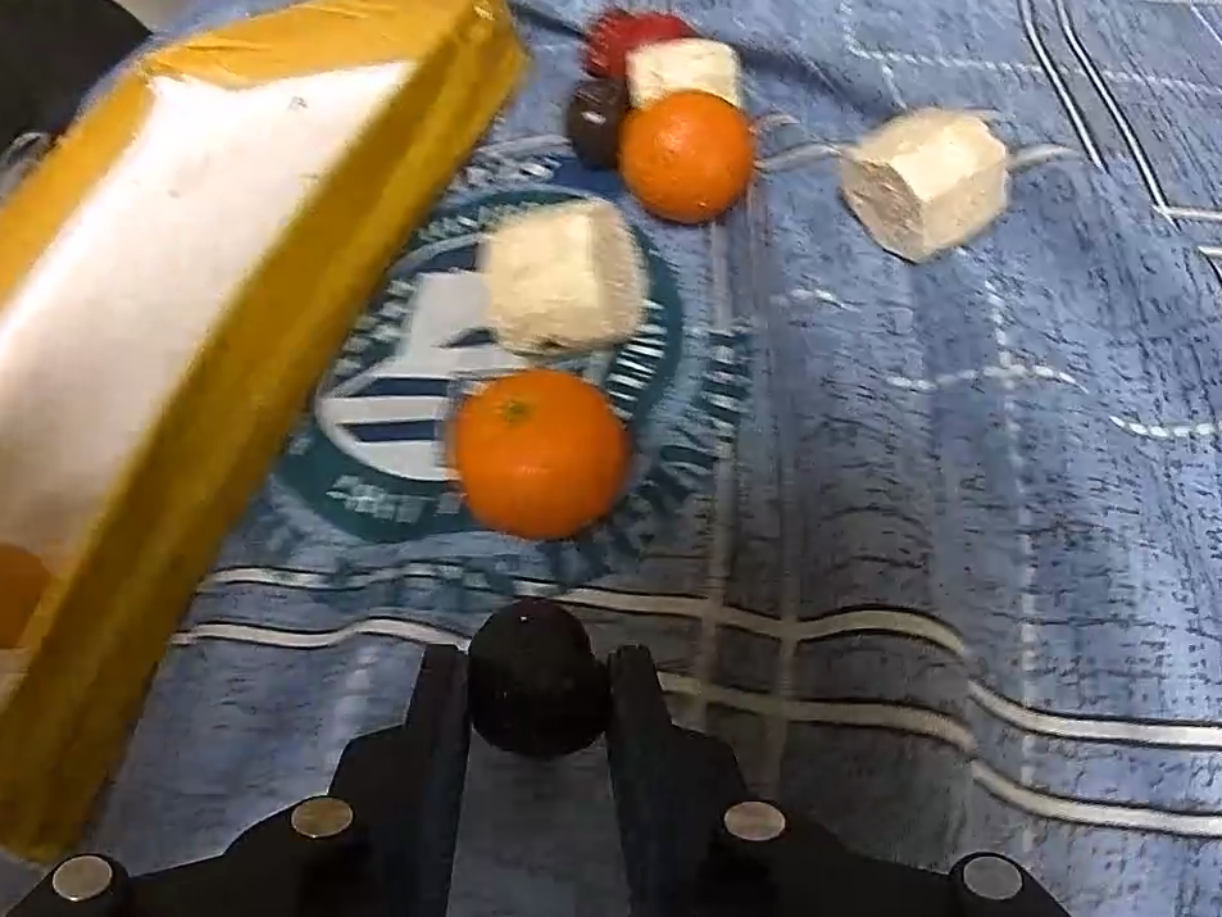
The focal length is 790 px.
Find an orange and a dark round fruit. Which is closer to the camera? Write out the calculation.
Orange: at (541, 454), depth ~ 14.8 cm
Dark round fruit: at (537, 676), depth ~ 11.2 cm
Comparison: 11.2 < 14.8
Closer: dark round fruit
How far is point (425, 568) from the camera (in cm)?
16.7
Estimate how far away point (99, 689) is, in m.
0.162
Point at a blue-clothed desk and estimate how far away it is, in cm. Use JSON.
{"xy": [1112, 445], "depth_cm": 12.5}
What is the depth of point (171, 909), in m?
0.063
